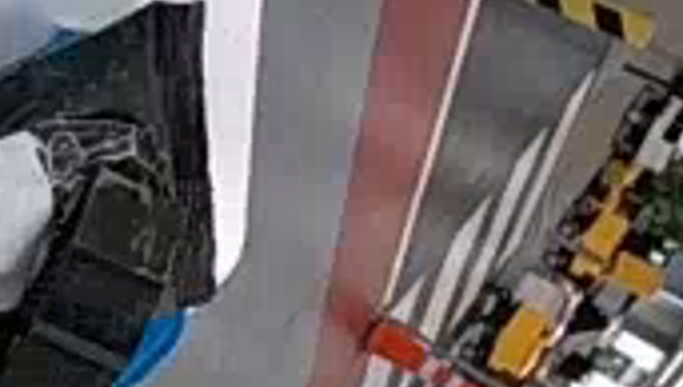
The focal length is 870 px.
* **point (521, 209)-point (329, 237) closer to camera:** point (329, 237)
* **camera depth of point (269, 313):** 11.8 ft
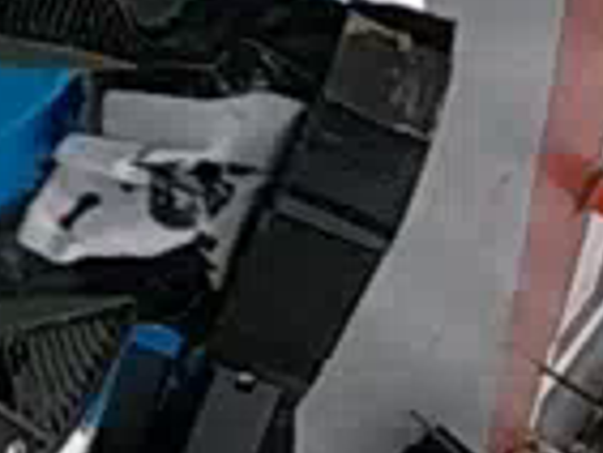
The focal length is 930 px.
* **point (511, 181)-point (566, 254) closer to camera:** point (511, 181)
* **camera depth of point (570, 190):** 15.3 ft
